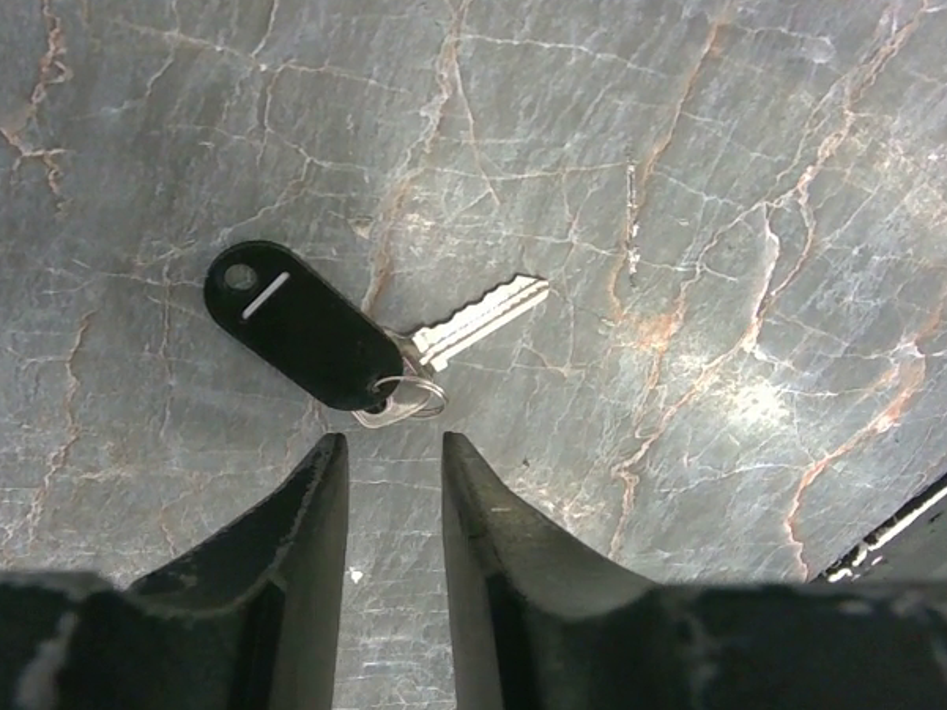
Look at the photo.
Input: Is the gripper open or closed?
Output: The gripper is open.
Input: Whats the length of the black tag at (298, 328)
(Unit: centimeters)
Output: ~4.8 cm
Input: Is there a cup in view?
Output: No, there is no cup in view.
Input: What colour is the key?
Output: Silver
Input: will need to grip the black tag at (298, 328), how wide is it
(Unit: centimeters)
Output: ~2.1 cm
